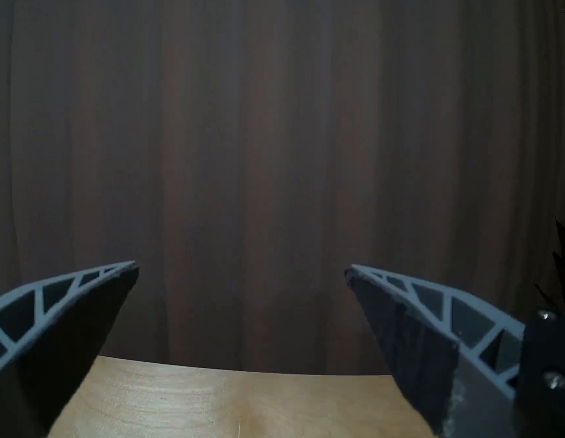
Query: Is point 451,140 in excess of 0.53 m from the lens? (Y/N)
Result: Y
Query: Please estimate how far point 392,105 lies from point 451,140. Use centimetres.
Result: Roughly 17.4 cm.
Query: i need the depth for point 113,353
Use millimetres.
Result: Somewhere near 929 mm.
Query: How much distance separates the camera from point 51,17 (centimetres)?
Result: Depth: 69.6 cm.
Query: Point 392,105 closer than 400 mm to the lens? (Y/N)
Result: N
